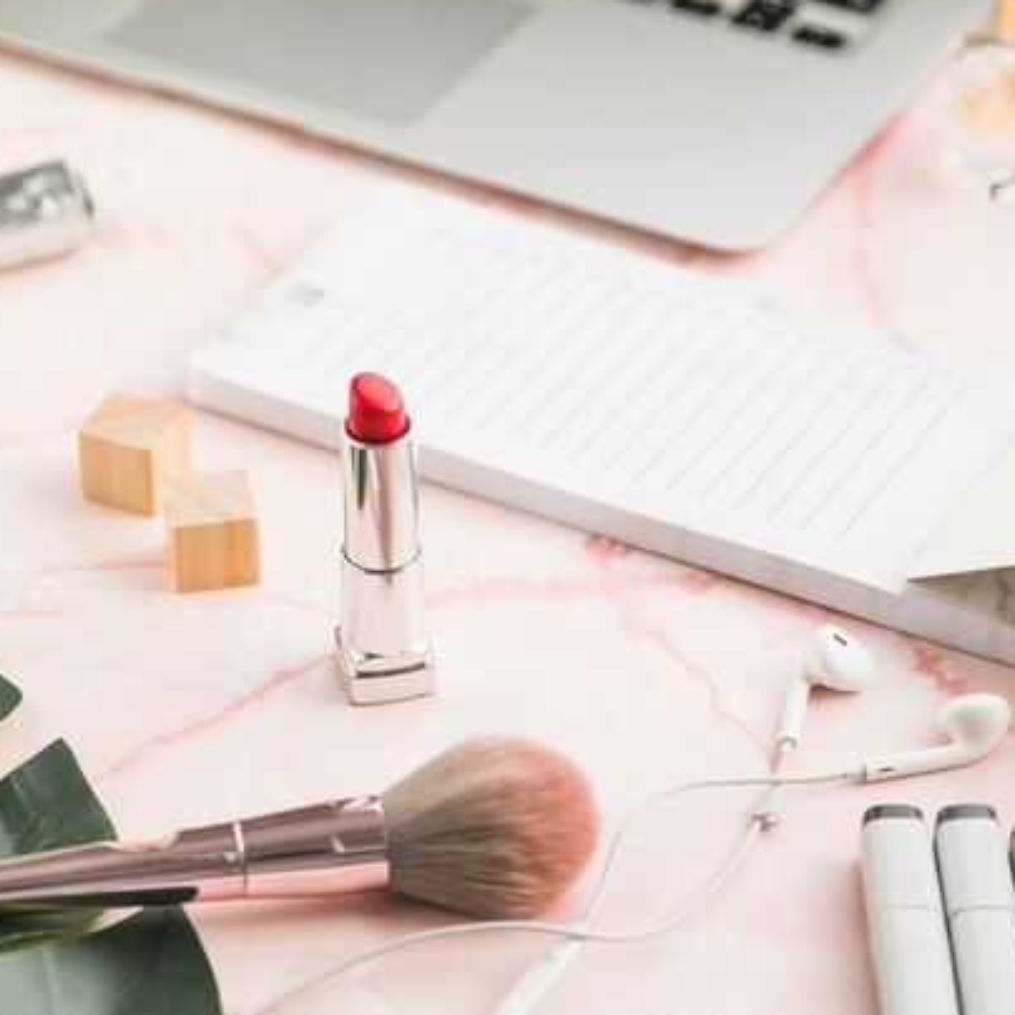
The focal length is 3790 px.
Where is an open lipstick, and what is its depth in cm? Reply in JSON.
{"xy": [380, 551], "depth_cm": 86.5}
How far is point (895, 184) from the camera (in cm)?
106.1
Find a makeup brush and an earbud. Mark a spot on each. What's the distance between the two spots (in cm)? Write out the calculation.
Makeup brush: at (358, 842), depth ≈ 82.6 cm
Earbud: at (963, 747), depth ≈ 86.2 cm
Offset across the image ≈ 13.9 cm
Depth offset = 86.2 - 82.6 = 3.6 cm
Distance = √(offset across the image² + depth offset²) = √(13.9² + 3.6²) = 14.4 cm
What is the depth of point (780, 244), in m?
1.033
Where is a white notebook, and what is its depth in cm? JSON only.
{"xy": [649, 408], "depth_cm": 95.6}
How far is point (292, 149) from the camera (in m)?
1.086
